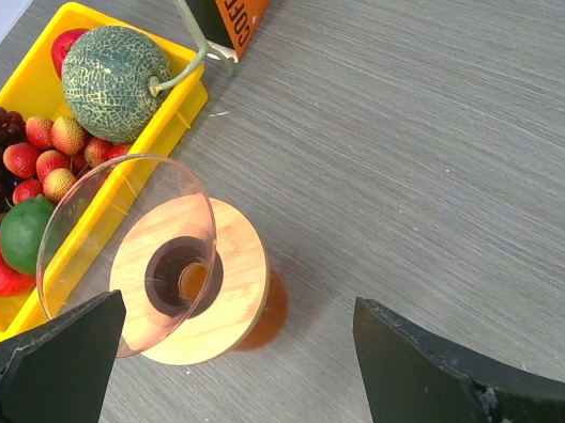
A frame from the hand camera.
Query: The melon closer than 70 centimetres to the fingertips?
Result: yes
